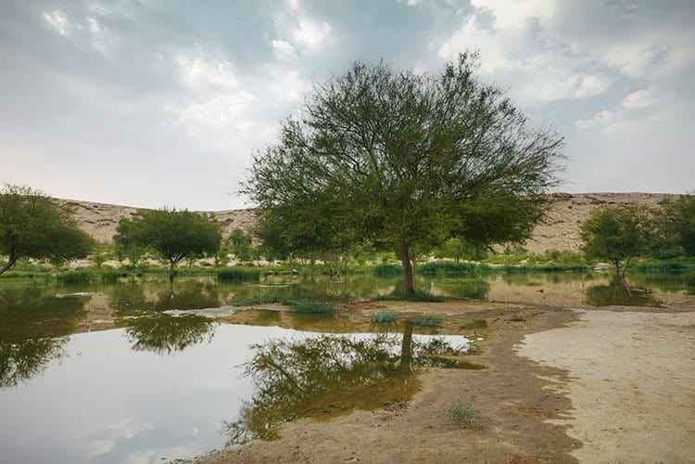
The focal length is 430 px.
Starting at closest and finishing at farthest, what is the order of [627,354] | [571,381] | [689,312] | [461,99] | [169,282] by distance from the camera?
[571,381] → [627,354] → [689,312] → [461,99] → [169,282]

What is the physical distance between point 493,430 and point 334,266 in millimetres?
54685

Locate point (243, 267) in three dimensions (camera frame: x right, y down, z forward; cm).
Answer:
(-1169, 400, 4869)

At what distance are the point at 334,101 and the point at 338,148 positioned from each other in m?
2.11

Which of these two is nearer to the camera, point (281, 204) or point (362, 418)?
point (362, 418)

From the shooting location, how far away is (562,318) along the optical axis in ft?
48.7

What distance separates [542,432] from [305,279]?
3806 cm

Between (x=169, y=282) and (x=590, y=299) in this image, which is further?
(x=169, y=282)

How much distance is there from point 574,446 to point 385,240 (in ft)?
54.2

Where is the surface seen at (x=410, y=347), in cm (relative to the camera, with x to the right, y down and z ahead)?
(154, 279, 1051)

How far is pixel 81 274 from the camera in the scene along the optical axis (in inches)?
1489

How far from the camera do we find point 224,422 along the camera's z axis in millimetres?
5691

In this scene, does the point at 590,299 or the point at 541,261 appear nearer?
the point at 590,299

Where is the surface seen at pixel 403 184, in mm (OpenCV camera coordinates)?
(2308, -1965, 17875)

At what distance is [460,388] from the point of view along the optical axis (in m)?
6.84

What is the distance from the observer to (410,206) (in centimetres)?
1817

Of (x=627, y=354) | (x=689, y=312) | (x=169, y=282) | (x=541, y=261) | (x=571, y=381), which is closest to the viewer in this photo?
(x=571, y=381)

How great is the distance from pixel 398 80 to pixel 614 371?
15.3 m

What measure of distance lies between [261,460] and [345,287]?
27543 millimetres

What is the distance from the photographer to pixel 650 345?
31.7 feet

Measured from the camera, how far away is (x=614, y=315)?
15.0m

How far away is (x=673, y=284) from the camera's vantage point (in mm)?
32000

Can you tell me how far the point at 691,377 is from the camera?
22.6 ft
